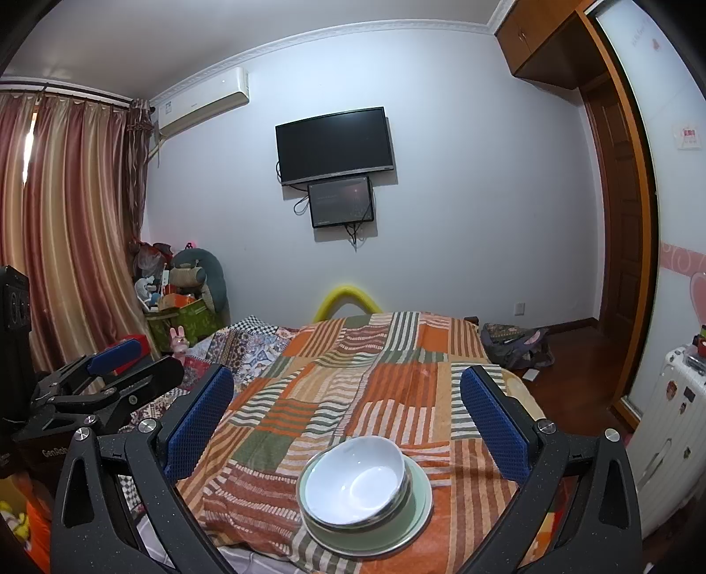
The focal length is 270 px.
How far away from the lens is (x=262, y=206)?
173.9 cm

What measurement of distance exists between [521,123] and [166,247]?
2.77 metres

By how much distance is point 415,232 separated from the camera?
5.442 feet

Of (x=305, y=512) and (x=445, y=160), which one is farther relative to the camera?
(x=445, y=160)

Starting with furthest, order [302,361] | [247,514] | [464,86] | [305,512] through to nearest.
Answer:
[464,86], [302,361], [247,514], [305,512]

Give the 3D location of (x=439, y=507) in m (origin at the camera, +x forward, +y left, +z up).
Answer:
(0.283, -0.134, -0.304)

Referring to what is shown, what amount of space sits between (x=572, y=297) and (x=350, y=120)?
2.10m

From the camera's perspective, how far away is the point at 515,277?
1.64m

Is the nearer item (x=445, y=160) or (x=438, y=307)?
(x=445, y=160)

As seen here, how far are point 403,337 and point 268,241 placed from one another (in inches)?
49.29

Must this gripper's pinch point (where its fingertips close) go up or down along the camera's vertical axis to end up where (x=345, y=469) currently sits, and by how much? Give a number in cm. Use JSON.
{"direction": "down", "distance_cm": 21.7}

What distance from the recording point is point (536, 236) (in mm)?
1543

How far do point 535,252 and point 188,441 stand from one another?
6.809 ft

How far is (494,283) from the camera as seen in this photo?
1.67 meters

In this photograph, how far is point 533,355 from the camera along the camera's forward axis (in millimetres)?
1345

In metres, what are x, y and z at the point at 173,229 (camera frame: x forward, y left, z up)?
(1.859, 1.395, 0.518)

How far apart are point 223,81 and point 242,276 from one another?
1499 millimetres

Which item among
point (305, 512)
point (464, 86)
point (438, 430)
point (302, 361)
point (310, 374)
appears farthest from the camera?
point (464, 86)

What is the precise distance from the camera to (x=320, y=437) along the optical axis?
46.8 cm

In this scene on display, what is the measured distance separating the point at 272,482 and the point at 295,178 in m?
1.62

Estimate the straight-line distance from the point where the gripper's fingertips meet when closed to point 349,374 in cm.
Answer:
57.8

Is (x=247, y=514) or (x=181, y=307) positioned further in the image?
(x=181, y=307)

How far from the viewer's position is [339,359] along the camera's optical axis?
0.83 metres

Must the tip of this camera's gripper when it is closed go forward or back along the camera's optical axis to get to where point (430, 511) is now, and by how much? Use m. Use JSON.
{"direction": "forward", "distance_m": 0.147}

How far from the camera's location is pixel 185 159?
1.71m

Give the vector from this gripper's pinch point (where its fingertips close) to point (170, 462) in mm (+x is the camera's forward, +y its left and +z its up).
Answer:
(-67, 58, -19)

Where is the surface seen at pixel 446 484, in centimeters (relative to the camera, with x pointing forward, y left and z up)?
(31.8, -15.3, -28.9)
